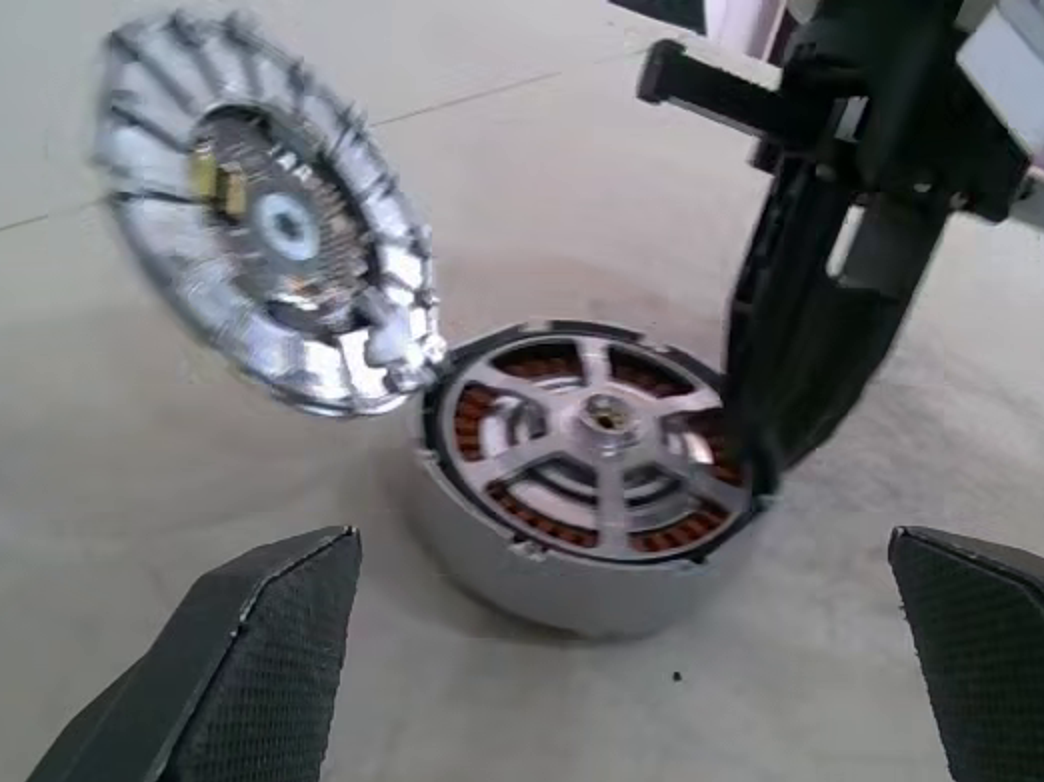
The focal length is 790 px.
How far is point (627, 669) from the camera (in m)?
0.195
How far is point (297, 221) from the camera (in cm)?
17.9
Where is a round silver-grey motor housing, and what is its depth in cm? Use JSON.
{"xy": [563, 569], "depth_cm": 18.0}
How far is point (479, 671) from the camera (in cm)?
18.6
